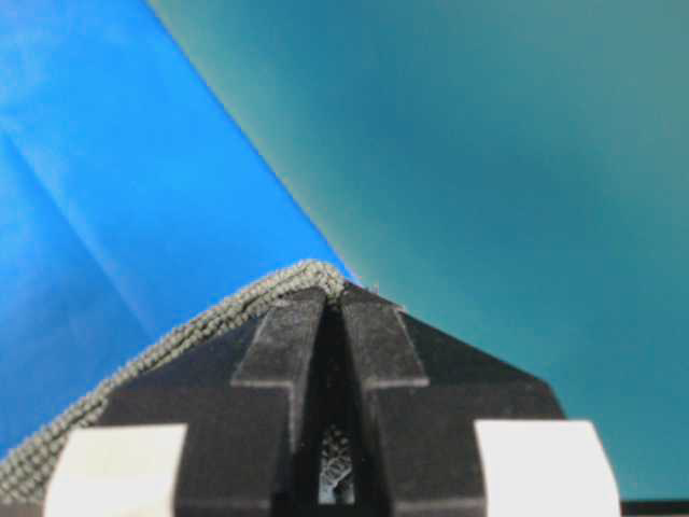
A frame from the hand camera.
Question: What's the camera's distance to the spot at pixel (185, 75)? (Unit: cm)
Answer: 48.5 centimetres

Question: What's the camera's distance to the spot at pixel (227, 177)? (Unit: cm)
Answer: 45.3 centimetres

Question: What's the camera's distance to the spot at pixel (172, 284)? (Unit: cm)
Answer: 41.0 centimetres

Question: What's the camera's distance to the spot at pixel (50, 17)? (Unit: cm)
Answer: 48.7 centimetres

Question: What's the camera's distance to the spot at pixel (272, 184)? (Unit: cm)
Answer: 45.7 centimetres

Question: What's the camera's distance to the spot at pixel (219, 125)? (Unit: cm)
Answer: 47.1 centimetres

